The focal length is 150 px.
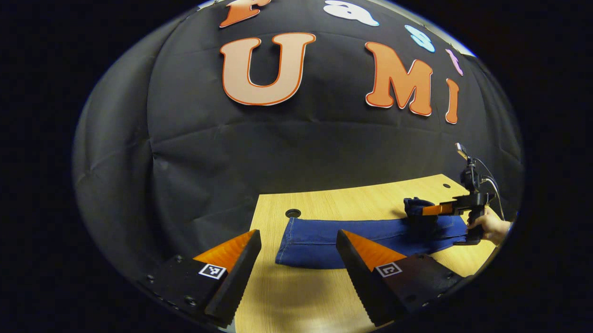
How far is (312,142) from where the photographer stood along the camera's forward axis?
52.4 centimetres

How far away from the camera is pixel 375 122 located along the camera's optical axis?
0.485 meters

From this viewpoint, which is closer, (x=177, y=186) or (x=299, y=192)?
(x=177, y=186)

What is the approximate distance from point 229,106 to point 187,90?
17.6 centimetres

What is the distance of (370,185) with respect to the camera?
0.664m

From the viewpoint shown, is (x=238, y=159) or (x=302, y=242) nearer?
(x=302, y=242)

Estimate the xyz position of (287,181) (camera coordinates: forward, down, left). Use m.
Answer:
(0.612, 0.069, 0.038)

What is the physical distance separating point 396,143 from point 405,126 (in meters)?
0.095

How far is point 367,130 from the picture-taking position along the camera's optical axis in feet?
1.648

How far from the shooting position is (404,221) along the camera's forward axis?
1.291ft

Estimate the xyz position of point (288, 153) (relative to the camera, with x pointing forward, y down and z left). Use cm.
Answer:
(54.2, -5.5, 2.8)

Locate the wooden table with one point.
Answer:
[297, 299]

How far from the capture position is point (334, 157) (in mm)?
565

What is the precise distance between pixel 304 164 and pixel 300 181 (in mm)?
92

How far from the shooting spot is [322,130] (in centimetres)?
50.1

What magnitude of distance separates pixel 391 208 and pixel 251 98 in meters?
0.675

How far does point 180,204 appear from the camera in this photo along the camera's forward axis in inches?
17.61

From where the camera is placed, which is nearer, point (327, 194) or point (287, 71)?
point (287, 71)
